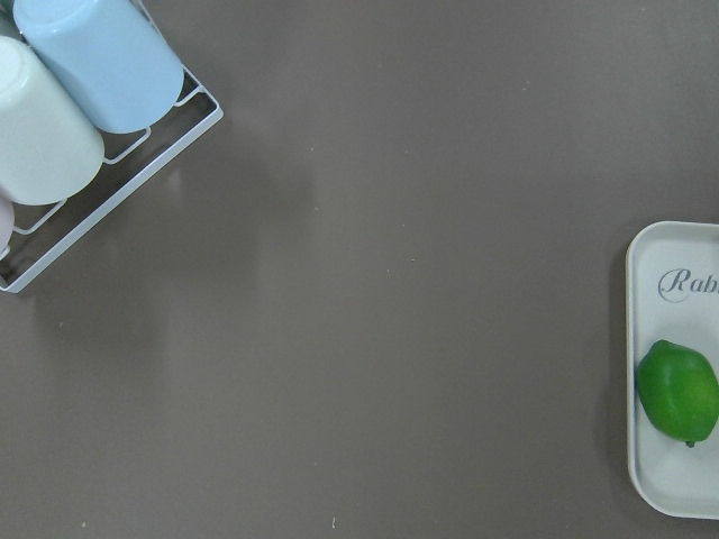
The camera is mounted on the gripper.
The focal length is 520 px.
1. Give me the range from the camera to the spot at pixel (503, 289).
419 mm
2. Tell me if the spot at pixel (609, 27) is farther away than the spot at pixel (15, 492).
yes
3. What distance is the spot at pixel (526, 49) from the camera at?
455 mm
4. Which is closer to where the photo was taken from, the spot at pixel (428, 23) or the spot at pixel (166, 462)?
the spot at pixel (166, 462)
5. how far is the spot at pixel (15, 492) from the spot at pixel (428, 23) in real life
510 mm
